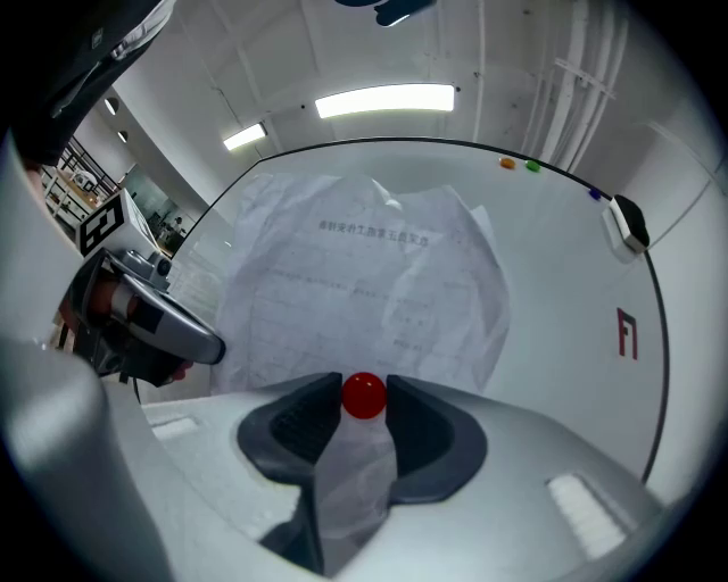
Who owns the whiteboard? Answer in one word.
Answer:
Unknown
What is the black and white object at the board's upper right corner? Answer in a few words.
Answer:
Looks like a whiteboard eraser
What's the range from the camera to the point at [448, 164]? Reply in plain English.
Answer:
In this image, the depth of the point at [448, 164] is roughly 24.9 centimetres.
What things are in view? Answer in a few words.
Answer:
Whiteboard, wrinkled paper, magnets, eraser, grippers, ceiling lights
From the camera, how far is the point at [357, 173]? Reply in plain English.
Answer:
The camera sees the point at [357, 173] at a depth of 28.8 centimetres.
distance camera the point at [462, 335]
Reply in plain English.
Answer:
The picture puts the point at [462, 335] at a depth of 12.7 centimetres.
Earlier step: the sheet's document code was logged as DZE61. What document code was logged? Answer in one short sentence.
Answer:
The logged document code was DZE61.
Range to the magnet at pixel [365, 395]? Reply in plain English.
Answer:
In this image, the depth of the magnet at pixel [365, 395] is roughly 10.7 centimetres.
